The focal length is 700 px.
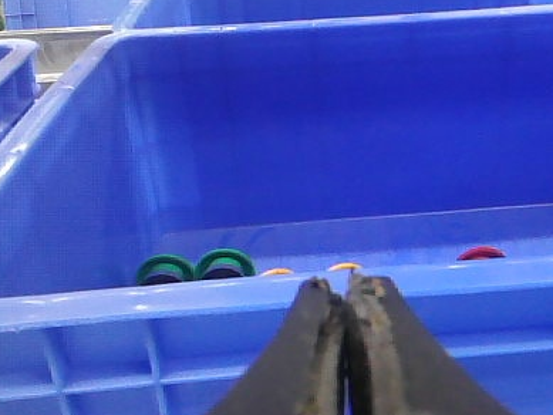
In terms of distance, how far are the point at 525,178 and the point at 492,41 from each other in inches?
4.60

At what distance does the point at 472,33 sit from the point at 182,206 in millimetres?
251

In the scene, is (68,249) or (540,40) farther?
(540,40)

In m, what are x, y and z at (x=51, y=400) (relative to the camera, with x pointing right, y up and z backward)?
(-0.068, -0.059, -0.228)

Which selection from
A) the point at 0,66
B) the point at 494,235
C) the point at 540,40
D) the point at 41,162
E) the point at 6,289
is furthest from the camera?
the point at 494,235

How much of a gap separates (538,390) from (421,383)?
0.17 m

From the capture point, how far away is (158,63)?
488 mm

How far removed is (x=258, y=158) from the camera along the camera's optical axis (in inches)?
20.65

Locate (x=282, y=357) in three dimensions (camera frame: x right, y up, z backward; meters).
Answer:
(0.001, -0.019, -0.089)

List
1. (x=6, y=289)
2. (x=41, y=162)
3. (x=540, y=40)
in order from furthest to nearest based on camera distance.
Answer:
1. (x=540, y=40)
2. (x=41, y=162)
3. (x=6, y=289)

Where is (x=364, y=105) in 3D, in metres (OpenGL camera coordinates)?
(0.064, 0.074, -0.503)

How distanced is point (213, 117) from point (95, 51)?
0.10 metres

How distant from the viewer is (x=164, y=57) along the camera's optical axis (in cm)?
48.6

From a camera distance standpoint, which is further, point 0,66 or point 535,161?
point 535,161

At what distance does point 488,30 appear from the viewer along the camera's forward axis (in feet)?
1.56

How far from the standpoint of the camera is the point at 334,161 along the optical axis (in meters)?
0.53

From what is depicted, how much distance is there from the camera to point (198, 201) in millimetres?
542

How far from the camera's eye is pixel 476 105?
19.79 inches

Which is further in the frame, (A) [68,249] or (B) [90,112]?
(B) [90,112]

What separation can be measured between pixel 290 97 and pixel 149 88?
99 mm

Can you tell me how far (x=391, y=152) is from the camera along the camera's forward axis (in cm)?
52.2

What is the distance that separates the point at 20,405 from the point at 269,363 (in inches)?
6.54

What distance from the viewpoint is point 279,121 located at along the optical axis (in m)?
0.51
